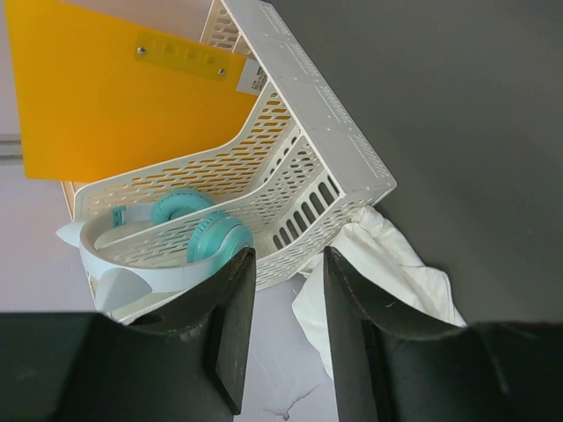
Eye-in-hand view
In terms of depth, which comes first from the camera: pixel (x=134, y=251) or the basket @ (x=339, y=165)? the basket @ (x=339, y=165)
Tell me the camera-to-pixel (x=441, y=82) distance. 0.324 m
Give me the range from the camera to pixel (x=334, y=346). 0.107 m
